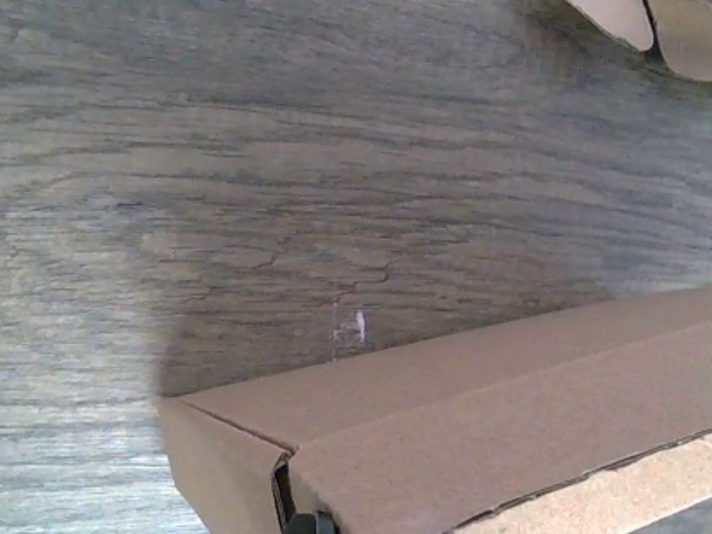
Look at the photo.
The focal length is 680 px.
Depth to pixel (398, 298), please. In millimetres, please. 264 mm
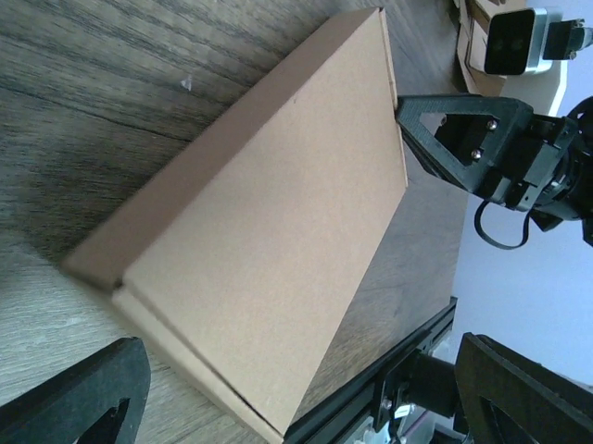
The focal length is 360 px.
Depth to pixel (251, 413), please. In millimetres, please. 147 mm
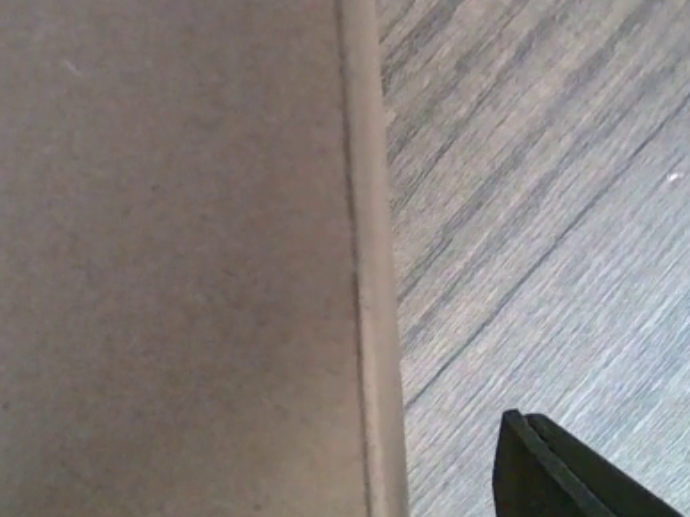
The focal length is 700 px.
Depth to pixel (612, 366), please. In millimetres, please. 180 mm
